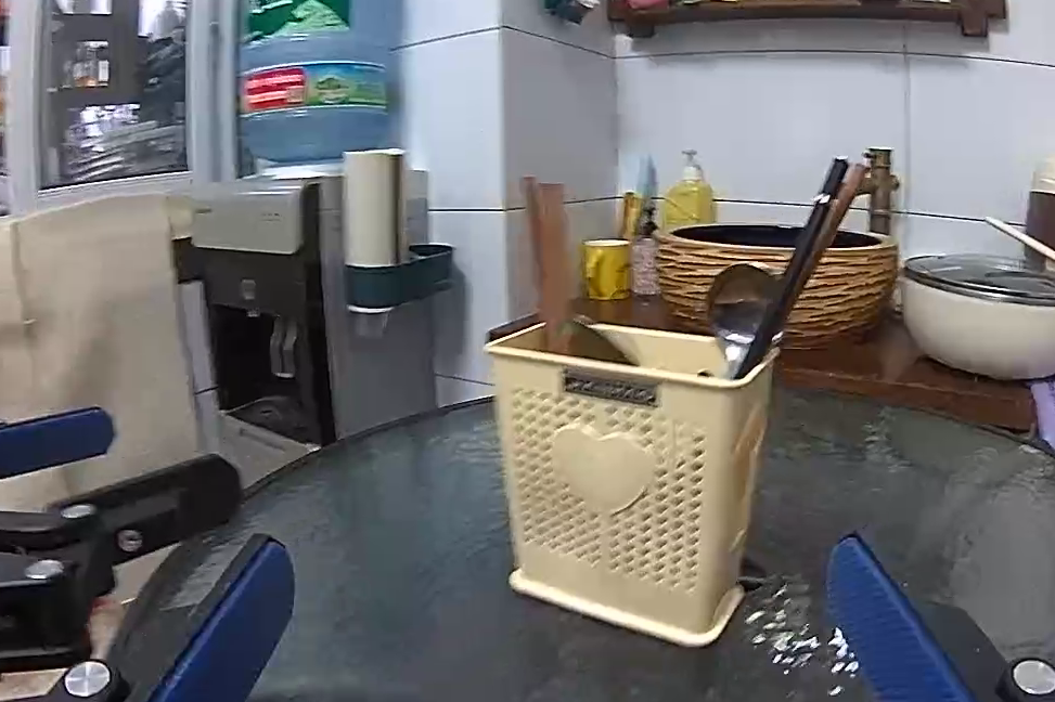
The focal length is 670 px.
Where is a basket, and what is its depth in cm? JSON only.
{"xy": [627, 468], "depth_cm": 32.8}
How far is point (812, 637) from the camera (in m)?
0.333
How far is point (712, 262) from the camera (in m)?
0.866
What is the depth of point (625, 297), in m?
1.241
